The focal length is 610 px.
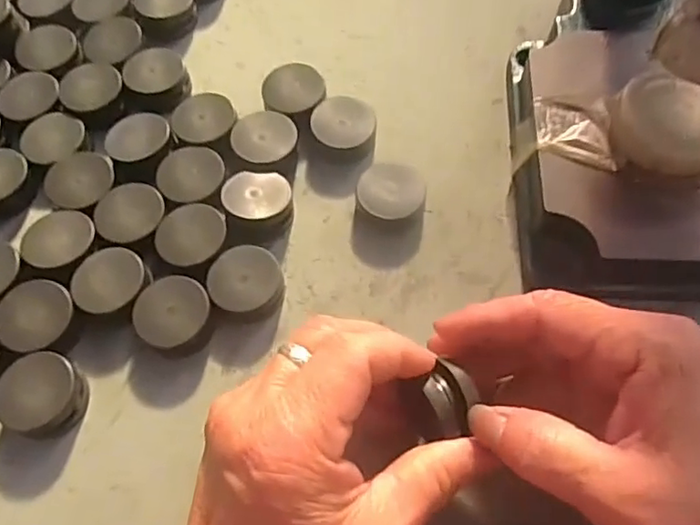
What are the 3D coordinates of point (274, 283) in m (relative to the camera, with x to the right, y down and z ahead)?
(-0.033, 0.009, 0.270)

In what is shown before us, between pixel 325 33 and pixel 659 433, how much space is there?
0.273 meters

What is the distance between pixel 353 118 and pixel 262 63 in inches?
2.72

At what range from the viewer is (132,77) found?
324 millimetres

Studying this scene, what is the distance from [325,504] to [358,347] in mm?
48

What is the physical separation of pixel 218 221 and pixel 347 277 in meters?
0.065

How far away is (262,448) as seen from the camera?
0.576ft

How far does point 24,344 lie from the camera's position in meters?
0.258

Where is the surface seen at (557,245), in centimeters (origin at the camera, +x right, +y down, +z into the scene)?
(9.2, -0.7, 27.0)

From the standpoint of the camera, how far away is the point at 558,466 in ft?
0.591

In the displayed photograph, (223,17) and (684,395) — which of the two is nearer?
(684,395)

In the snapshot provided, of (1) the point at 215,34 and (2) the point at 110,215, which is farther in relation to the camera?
(1) the point at 215,34

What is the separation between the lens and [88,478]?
0.816 feet

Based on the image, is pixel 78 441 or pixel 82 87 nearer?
pixel 78 441

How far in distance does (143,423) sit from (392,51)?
237 millimetres

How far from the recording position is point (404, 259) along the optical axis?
0.285 meters

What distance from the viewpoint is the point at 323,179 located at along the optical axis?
1.009ft

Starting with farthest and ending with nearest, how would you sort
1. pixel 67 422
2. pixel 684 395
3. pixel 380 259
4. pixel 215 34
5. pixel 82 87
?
1. pixel 215 34
2. pixel 82 87
3. pixel 380 259
4. pixel 67 422
5. pixel 684 395

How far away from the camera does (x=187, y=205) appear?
289 millimetres

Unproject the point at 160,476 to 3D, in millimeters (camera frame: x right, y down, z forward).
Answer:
(-77, 87, 247)

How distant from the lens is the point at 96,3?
353 mm

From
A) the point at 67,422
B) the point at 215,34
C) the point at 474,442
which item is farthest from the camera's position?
the point at 215,34

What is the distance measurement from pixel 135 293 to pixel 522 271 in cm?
17.3
